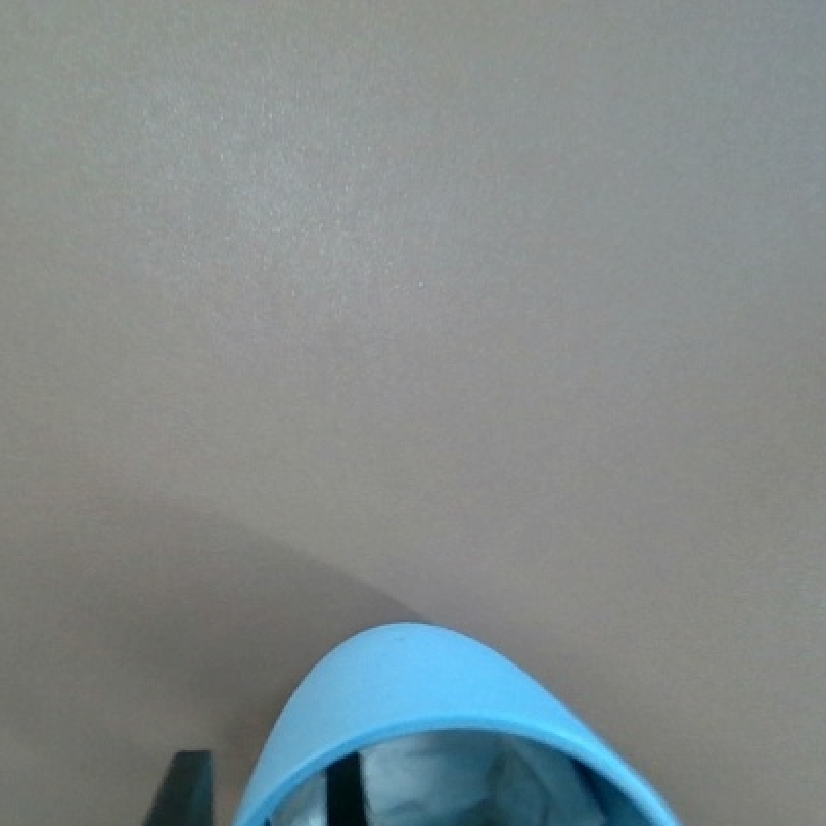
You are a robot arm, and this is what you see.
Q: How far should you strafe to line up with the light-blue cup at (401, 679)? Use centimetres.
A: 3cm to the right
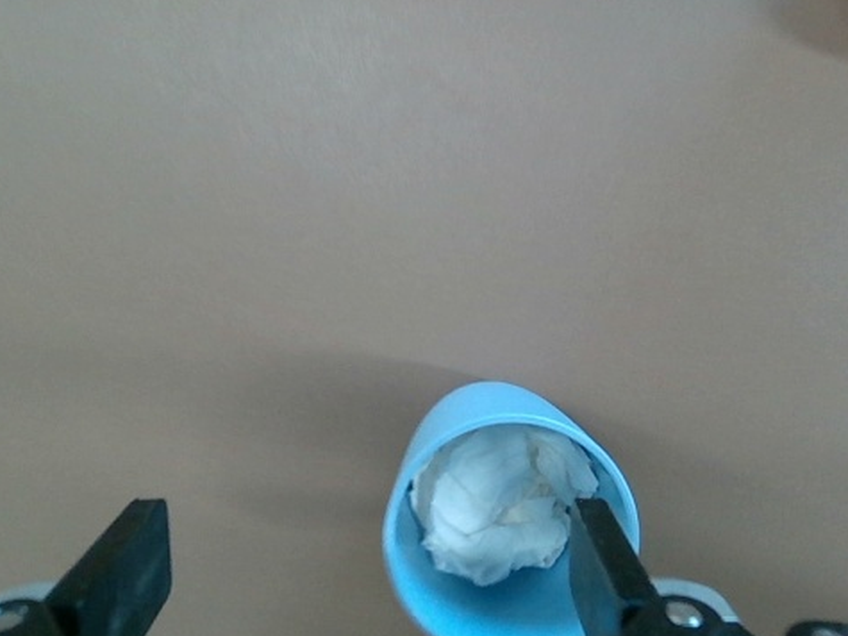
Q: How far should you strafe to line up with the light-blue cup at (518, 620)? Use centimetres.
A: 5cm to the right
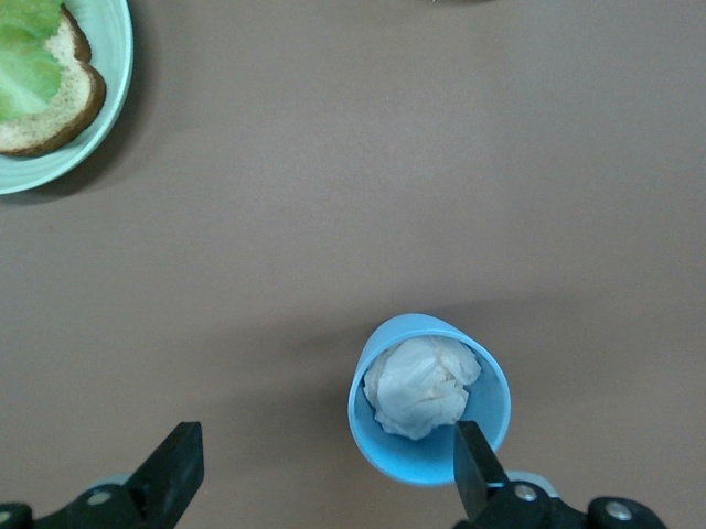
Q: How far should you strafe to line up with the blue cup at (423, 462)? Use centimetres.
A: 5cm to the right
